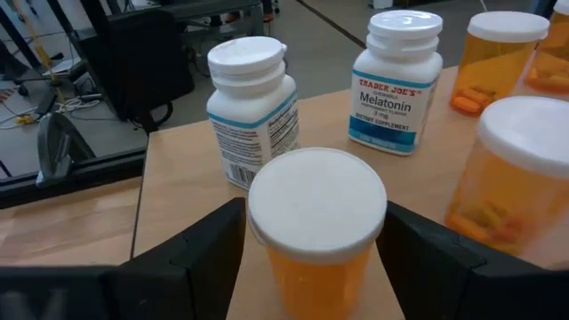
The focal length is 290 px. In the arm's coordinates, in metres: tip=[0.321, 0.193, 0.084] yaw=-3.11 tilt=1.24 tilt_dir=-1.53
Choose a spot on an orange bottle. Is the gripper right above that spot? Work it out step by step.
Orange bottle: pixel (316, 240)
Where the gripper would land: (313, 213)
Offset right in the picture ≈ -0.002 m
Offset up in the picture ≈ -0.023 m
Picture right, in the arm's axes = (cos(yaw), sin(yaw)) = (cos(-3.11), sin(-3.11)) = (-1.000, -0.032)
Picture up, in the arm's axes = (-sin(yaw), cos(yaw)) = (0.032, -1.000)
Move = offset right × picture right + offset up × picture up = -0.002 × (-1.000, -0.032) + (-0.023) × (0.032, -1.000) = (0.001, 0.023) m
Goal = tip + move = (0.321, 0.193) + (0.001, 0.023) = (0.322, 0.216) m
Length of the move = √(0.001² + 0.023²) = 0.023 m
Lined up (within 0.02 m)? 0.023 ≥ 0.02, so no
